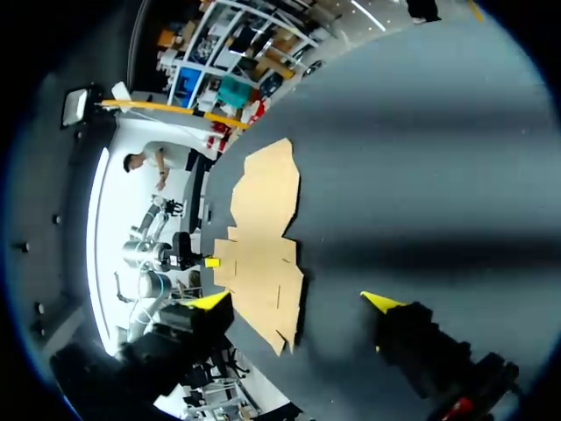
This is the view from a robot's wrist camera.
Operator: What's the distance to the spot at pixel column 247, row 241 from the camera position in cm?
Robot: Along the camera's viewing axis, the spot at pixel column 247, row 241 is 41.3 cm out.
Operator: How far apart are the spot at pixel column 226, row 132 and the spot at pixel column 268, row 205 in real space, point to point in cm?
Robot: The spot at pixel column 226, row 132 and the spot at pixel column 268, row 205 are 347.0 cm apart.
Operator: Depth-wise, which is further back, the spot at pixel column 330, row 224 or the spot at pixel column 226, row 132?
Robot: Comparing the spot at pixel column 226, row 132 and the spot at pixel column 330, row 224, the more distant object is the spot at pixel column 226, row 132.
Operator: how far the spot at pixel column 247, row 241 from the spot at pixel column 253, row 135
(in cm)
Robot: Between the spot at pixel column 247, row 241 and the spot at pixel column 253, row 135, the distance is 29.6 cm.
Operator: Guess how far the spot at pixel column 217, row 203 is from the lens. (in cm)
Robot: The depth at the spot at pixel column 217, row 203 is 65.5 cm.
